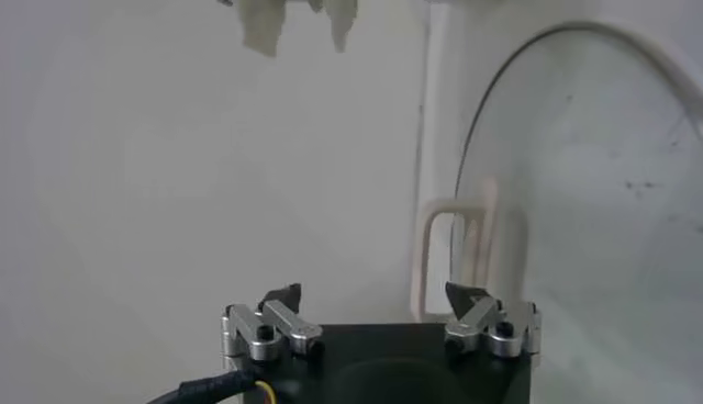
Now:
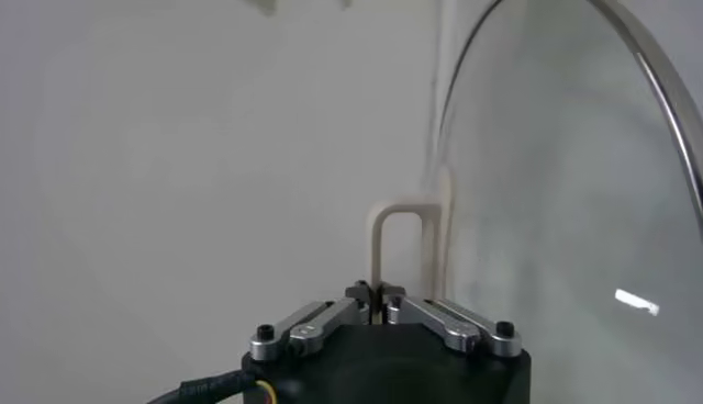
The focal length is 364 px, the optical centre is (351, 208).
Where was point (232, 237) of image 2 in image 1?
[233, 245]
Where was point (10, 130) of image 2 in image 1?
[21, 138]
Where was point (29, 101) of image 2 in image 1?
[40, 111]
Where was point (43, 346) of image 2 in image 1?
[44, 348]
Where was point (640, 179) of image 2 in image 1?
[597, 210]
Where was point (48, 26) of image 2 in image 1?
[63, 41]
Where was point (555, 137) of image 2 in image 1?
[532, 167]
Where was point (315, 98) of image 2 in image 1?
[316, 114]
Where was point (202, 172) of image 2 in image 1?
[206, 182]
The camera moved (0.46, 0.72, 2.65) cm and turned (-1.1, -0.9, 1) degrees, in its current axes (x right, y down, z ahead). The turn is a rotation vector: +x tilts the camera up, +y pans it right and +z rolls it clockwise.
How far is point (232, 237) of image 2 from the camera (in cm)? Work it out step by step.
Match in image 1: (233, 245)
Lens distortion: small
Corrected for the turn = (233, 245) rotated by (1.1, 0.9, -1) degrees = (240, 240)
Shift in x = 240 - 232 = 8 px, too small to triangulate
Depth: about 60.9 cm
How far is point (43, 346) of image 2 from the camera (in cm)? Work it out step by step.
Match in image 1: (44, 348)
Lens distortion: small
Corrected for the turn = (44, 348) rotated by (1.1, 0.9, -1) degrees = (58, 343)
Shift in x = 58 - 43 = 15 px
Pixels from centre = 58 - 351 = -293 px
Depth = (focal length * move right - pixels from centre * move ahead) / shift = (364 * 0.46 - (-293) * 2.65) / 15 = (167.44 - (-776.45)) / 15 = 943.89 / 15 = 62.9 cm
